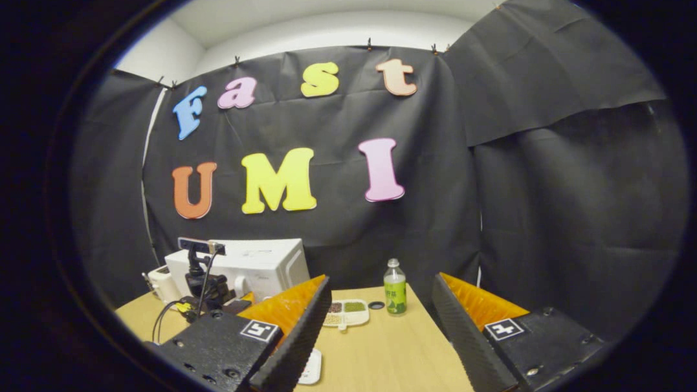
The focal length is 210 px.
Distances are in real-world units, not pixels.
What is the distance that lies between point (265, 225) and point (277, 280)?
506mm

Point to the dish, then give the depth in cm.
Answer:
[346, 312], 59.4 cm

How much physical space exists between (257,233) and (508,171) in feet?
3.712

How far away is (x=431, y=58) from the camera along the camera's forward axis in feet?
2.947

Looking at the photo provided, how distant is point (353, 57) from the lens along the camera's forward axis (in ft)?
3.065

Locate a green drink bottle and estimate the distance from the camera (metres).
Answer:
[395, 289], 0.532 metres

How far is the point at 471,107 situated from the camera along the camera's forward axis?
0.776 m

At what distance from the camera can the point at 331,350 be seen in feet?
1.280

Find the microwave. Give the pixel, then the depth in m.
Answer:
(263, 268), 0.459 m

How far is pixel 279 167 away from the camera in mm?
917

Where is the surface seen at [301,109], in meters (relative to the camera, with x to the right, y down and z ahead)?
(-0.242, -0.474, 0.920)

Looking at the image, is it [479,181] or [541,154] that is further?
[479,181]

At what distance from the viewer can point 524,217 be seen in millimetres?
549

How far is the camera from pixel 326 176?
0.912 meters

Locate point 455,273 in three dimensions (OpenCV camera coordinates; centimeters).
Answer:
(51.3, 43.7, 85.0)

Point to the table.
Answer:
[386, 361]

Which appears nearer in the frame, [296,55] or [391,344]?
[391,344]

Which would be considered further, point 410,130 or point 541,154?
point 410,130

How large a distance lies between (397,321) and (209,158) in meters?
1.164

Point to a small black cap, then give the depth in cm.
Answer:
(376, 305), 62.6 cm

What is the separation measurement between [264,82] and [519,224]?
1427 millimetres

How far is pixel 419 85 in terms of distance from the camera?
0.896m
